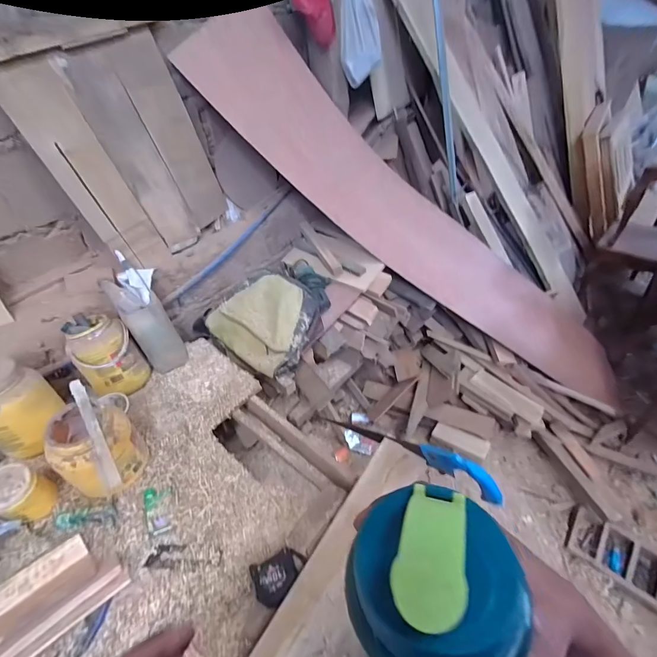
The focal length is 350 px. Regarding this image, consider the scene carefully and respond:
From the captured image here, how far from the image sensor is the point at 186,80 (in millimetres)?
1168

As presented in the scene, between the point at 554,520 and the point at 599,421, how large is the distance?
59.6cm

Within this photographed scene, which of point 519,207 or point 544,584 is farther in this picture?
point 519,207

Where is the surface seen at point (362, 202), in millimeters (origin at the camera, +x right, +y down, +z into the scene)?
(161, -595, 1657)

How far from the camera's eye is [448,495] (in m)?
0.179

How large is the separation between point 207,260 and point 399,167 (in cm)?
121.7

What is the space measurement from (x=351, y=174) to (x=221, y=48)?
2.182 feet

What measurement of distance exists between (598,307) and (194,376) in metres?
2.577

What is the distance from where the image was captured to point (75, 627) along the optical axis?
2.127 ft

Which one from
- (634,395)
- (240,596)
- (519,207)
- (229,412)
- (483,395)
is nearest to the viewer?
(240,596)

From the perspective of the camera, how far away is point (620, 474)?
4.878 feet

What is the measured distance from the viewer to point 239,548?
2.496 feet

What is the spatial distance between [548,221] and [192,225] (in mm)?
2156

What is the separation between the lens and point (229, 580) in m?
0.713

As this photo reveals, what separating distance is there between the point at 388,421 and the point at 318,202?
107.3 cm

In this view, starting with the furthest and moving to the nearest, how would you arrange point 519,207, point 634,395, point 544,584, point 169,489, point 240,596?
point 519,207 → point 634,395 → point 169,489 → point 240,596 → point 544,584

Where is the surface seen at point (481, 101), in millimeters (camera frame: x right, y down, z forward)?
(891, -1322, 2039)

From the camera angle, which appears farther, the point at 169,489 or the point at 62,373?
the point at 62,373

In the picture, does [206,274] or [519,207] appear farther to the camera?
[519,207]

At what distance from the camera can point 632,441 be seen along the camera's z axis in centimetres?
161.1

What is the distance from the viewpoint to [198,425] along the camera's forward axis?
96.0 centimetres

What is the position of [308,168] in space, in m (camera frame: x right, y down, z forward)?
(-0.085, -0.682, 1.498)

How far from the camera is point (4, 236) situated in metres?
0.960
